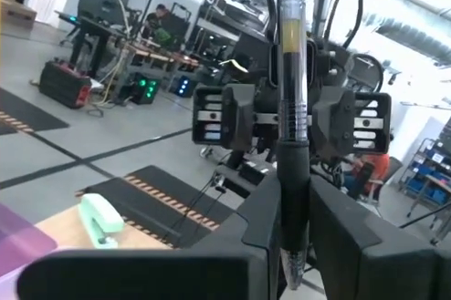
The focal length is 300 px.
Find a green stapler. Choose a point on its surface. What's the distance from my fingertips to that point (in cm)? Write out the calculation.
Where the fingertips would meet: pixel (295, 190), depth: about 11.0 cm
Green stapler: pixel (102, 221), depth: about 47.6 cm
Forward = object depth - fingertip depth = 47.6 - 11.0 = 36.6 cm
Right of the fingertips: about -27.8 cm
Down from the fingertips: about 11.5 cm
Total distance = sqrt(forward^2 + right^2 + down^2) = sqrt(36.6^2 + (-27.8)^2 + 11.5^2) = 47.4 cm
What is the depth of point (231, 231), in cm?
6.6
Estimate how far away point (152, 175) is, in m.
2.825
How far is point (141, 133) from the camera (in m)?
3.639
